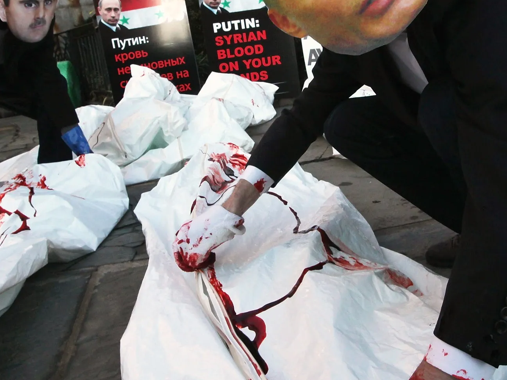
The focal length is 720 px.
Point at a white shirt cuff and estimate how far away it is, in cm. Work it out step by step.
Location: (459, 363)
Endpoints: (427, 346), (490, 379)
Size in pixels = sqrt((490 - 427)**2 + (379 - 346)**2) = 71 px
Real size ~ 8.5 cm
Distance = focal length * real size / size in pixels = 720 * 8.5 / 71 = 86.2 cm
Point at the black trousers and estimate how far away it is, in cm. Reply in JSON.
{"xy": [447, 195], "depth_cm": 146.3}
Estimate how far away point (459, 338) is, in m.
0.863
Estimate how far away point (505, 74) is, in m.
0.881
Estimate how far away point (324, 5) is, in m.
0.951
